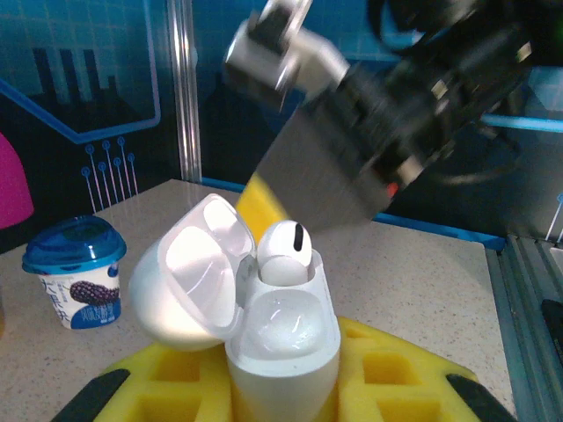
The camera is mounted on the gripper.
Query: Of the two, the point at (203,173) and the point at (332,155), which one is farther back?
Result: the point at (203,173)
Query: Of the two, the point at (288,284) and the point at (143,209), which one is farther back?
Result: the point at (143,209)
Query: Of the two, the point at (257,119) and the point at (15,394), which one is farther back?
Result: the point at (257,119)
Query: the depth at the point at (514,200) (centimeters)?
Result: 62.4 centimeters
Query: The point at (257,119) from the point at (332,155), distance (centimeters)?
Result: 66.3 centimeters
